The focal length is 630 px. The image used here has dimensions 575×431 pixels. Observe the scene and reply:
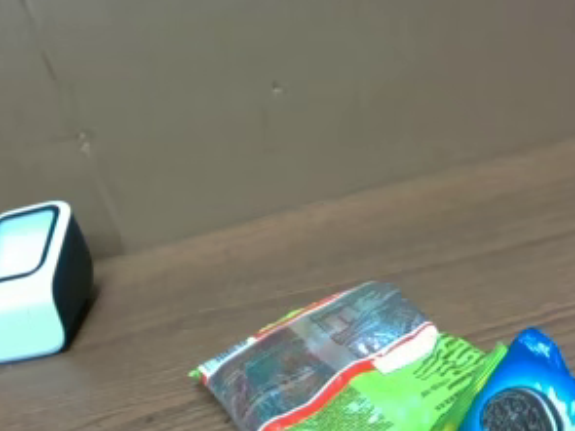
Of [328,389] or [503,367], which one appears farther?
[328,389]

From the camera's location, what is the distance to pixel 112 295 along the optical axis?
56.4 centimetres

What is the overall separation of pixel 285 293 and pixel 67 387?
7.01 inches

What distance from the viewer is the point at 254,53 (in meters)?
0.576

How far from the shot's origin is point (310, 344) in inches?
14.97

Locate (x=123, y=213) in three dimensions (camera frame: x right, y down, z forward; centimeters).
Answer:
(-16.7, -0.2, 63.2)

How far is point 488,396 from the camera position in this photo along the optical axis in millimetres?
291

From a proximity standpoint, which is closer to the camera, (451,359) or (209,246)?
(451,359)

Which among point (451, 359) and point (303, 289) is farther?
point (303, 289)

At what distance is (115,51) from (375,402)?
1.311 ft

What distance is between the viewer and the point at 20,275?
1.616 feet

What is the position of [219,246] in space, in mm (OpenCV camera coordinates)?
(-66, 30, 601)

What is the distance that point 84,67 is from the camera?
22.54 inches

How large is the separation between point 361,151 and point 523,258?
0.210 metres

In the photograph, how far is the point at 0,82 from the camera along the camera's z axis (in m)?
0.574

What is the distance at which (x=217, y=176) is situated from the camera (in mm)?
621

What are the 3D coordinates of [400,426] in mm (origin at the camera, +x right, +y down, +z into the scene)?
(54, 102, 307)

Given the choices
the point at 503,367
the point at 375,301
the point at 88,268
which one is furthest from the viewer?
the point at 88,268

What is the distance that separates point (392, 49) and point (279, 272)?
0.226 m

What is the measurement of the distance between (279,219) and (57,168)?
224 mm

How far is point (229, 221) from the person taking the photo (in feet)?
2.101

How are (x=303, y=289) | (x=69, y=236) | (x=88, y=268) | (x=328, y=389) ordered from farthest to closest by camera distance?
(x=88, y=268)
(x=69, y=236)
(x=303, y=289)
(x=328, y=389)

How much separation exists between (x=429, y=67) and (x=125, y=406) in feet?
1.295
